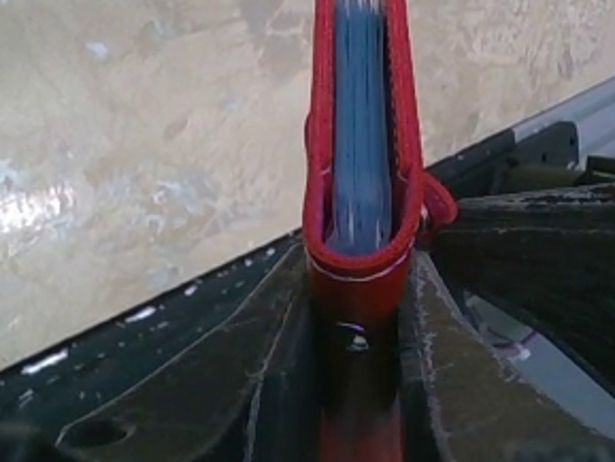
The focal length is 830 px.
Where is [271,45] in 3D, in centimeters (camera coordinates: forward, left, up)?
(39.0, 1.7, 8.8)

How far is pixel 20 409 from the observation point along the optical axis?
334 mm

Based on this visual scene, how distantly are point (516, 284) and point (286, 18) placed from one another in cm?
26.2

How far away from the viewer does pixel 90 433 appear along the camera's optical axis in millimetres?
75

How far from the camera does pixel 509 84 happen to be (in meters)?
0.537

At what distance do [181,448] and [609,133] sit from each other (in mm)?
634

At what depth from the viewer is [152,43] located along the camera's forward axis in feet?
1.135

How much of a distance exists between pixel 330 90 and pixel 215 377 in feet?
0.184

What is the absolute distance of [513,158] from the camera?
1.744ft

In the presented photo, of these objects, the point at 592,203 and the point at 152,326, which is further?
the point at 152,326

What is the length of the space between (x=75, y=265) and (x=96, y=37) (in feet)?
0.294

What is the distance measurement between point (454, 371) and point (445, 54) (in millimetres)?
417

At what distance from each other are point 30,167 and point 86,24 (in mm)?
58

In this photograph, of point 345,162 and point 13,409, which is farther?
point 13,409

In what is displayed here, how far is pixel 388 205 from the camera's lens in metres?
0.117

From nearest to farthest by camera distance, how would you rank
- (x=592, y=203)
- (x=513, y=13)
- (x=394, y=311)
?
(x=394, y=311) → (x=592, y=203) → (x=513, y=13)

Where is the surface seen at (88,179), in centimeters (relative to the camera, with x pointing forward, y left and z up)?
(33.9, 8.6, 2.1)

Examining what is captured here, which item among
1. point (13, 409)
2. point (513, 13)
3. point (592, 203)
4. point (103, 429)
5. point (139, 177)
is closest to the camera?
point (103, 429)

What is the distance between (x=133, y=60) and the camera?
0.342 meters

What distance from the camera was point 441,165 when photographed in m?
0.495

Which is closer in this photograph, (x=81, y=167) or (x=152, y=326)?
(x=81, y=167)

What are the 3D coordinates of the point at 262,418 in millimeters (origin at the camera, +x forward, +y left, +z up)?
(81, 4, -17)

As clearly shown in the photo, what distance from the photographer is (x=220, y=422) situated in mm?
78
